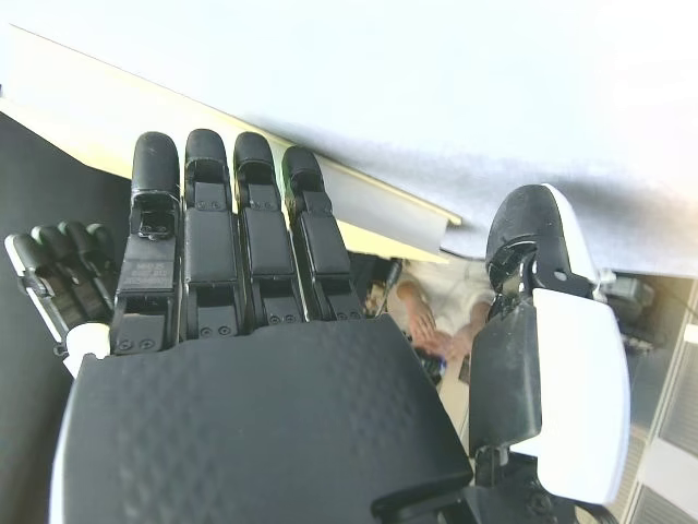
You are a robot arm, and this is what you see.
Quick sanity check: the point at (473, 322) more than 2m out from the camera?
Nope
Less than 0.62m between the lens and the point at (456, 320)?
Nope
